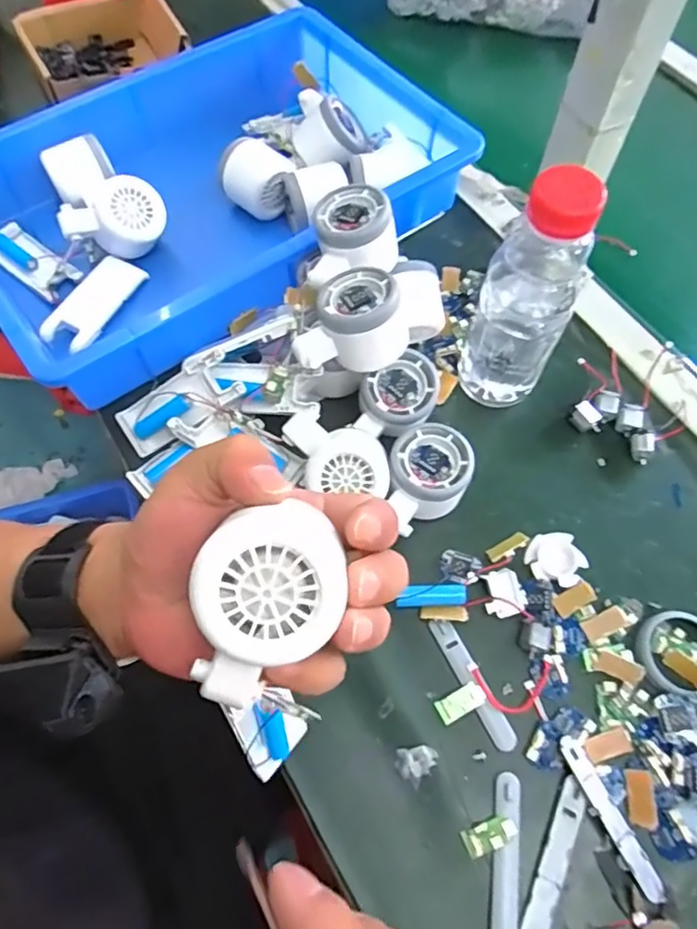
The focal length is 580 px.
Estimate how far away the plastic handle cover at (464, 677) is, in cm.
39.6
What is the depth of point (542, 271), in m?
0.383
